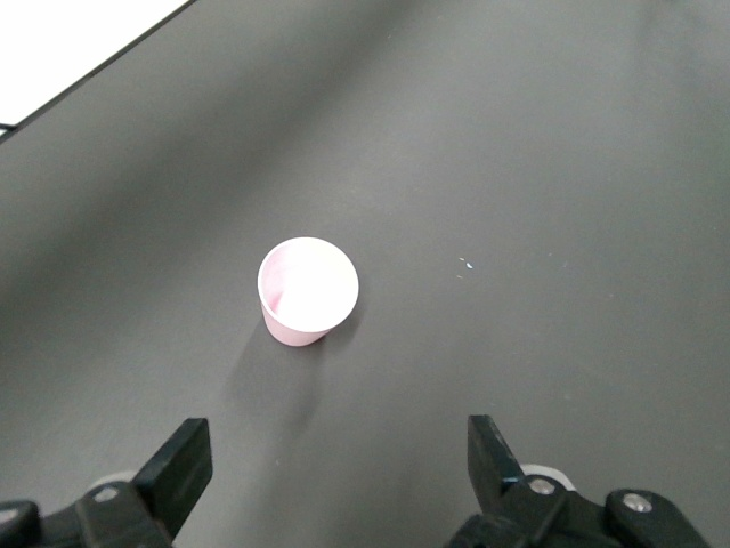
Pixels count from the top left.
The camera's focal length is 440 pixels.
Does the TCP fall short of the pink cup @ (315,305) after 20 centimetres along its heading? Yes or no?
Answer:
Yes
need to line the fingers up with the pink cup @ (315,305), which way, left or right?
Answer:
Left
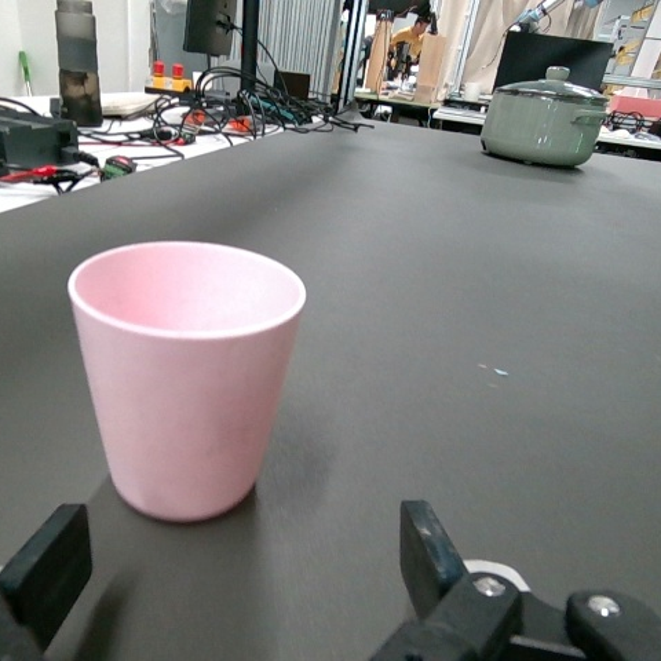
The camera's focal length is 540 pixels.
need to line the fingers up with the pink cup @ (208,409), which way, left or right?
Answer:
Left
